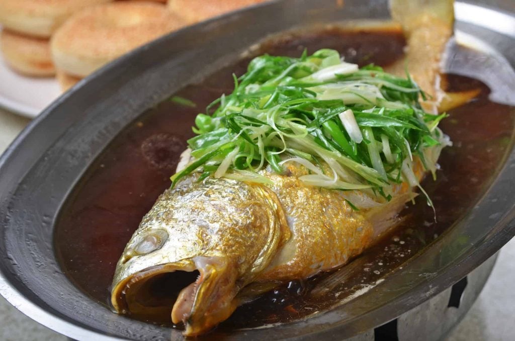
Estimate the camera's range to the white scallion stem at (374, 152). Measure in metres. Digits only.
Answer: 0.505
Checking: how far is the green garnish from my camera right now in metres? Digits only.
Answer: 0.512
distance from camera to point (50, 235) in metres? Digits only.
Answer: 0.520
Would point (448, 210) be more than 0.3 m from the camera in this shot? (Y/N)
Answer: Y.
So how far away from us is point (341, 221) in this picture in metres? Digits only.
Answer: 0.489
